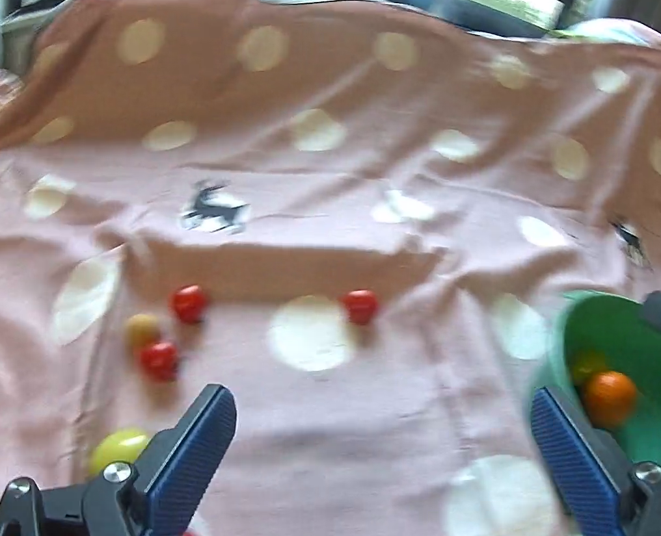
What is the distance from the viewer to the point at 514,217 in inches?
18.42

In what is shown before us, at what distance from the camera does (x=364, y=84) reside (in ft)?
1.706

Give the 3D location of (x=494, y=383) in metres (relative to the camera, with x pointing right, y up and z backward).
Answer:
(0.108, -0.078, -0.243)

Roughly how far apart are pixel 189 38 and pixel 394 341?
497mm

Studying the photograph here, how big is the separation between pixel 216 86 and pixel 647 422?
2.114 ft

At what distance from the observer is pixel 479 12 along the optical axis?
3.678 feet

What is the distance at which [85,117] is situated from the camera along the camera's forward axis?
0.472m

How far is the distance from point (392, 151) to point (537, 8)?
1222mm

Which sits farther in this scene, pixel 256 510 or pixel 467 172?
pixel 467 172

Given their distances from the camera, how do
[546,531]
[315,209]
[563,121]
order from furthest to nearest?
[563,121] > [315,209] > [546,531]

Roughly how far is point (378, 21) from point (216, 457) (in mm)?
612

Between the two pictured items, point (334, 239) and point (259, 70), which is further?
point (259, 70)

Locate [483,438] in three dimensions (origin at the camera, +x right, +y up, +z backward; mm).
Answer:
(94, -108, -221)

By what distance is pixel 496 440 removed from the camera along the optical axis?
21.7 centimetres

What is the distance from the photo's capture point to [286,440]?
23.0 cm

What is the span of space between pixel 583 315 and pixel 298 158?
351 millimetres

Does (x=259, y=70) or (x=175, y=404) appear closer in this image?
(x=175, y=404)

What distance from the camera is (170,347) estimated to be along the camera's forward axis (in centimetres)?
24.4

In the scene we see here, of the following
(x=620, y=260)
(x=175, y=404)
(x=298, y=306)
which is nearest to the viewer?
(x=175, y=404)

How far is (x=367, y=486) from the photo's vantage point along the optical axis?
0.696 feet

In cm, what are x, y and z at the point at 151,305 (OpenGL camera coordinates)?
(-13.9, -2.8, -28.5)

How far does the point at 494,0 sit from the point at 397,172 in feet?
3.766

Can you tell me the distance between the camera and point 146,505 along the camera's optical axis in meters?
0.066
